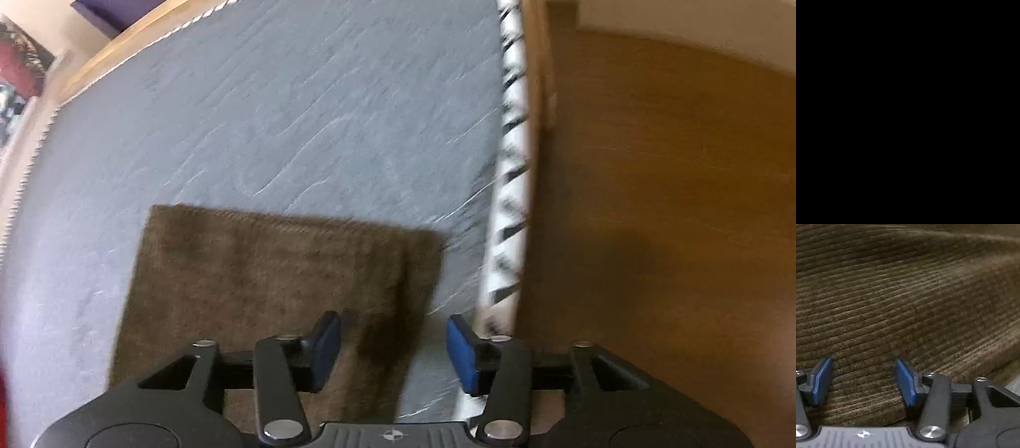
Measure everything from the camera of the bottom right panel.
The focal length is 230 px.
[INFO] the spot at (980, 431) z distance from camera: 6.7 cm
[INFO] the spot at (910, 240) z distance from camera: 19.1 cm
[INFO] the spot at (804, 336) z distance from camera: 14.8 cm
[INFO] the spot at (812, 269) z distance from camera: 16.6 cm
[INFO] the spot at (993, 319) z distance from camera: 18.8 cm
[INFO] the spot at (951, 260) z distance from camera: 20.0 cm
